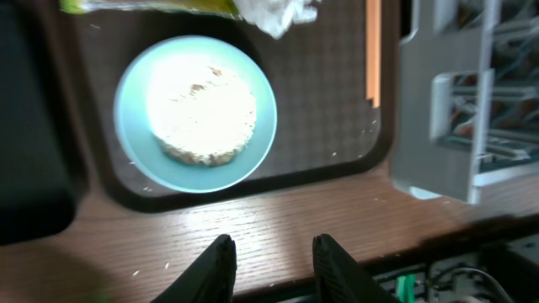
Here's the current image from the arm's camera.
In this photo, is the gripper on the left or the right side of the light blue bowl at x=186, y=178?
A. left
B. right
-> B
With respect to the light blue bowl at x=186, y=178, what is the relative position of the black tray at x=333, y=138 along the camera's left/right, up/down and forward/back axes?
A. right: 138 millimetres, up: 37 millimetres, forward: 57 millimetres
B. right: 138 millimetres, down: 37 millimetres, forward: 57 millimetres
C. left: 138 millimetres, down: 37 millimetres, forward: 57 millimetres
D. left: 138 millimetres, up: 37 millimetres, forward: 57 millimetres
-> A
